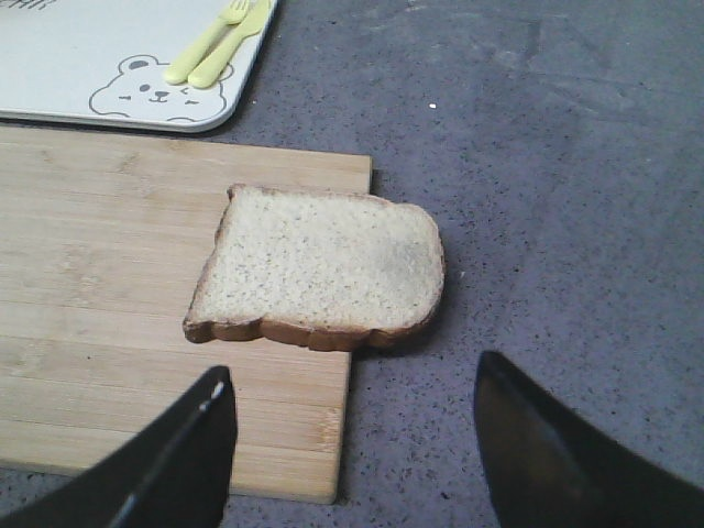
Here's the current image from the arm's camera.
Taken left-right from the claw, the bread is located 21 millimetres left.
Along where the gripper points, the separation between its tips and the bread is 188 millimetres.
